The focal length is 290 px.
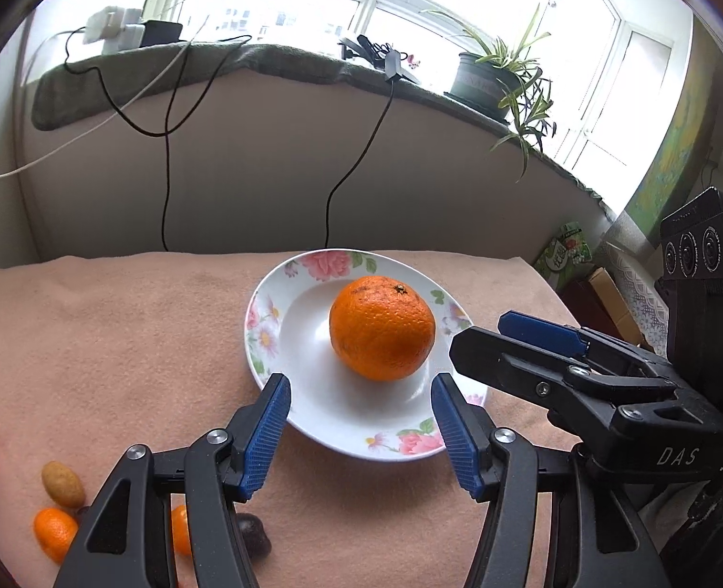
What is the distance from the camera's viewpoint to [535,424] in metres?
0.213

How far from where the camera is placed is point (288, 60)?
252mm

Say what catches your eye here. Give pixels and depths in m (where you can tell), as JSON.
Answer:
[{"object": "beige wall", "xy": [248, 177], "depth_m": 0.335}, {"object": "green packet", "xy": [565, 251], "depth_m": 0.691}, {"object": "large orange", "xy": [382, 326], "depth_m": 0.169}, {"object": "potted plant", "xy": [500, 77]}]

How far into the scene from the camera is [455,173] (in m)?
0.457

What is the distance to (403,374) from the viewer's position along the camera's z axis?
181 millimetres

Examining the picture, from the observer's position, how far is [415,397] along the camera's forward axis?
0.654 feet

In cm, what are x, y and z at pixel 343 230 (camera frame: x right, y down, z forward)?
(-2.8, -10.0, 45.7)

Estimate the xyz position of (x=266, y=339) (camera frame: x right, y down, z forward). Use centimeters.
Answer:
(-5.9, 2.8, 17.6)

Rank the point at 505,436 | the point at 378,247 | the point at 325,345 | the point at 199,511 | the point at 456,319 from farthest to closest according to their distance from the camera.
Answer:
the point at 378,247
the point at 456,319
the point at 325,345
the point at 505,436
the point at 199,511

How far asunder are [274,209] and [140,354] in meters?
0.279

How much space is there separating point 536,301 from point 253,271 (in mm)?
373

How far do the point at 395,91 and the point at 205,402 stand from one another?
40.0 centimetres

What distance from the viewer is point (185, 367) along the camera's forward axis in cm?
16.5

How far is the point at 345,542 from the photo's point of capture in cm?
11.8

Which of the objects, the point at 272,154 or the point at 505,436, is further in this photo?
the point at 272,154

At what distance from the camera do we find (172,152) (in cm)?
26.8

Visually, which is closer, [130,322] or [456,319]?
[130,322]

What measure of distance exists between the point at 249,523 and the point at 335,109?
0.405 m
